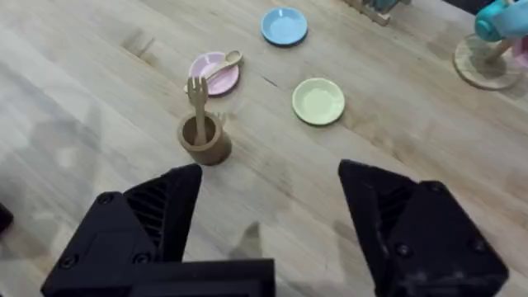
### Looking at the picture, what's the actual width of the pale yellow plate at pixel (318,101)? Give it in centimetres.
Maybe 7.8 centimetres.

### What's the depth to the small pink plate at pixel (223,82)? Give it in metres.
I'd estimate 0.478 metres.

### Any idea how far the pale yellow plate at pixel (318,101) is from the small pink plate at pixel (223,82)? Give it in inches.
Somewhere around 6.0 inches.

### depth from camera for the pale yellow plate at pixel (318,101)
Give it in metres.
0.464 metres or so.

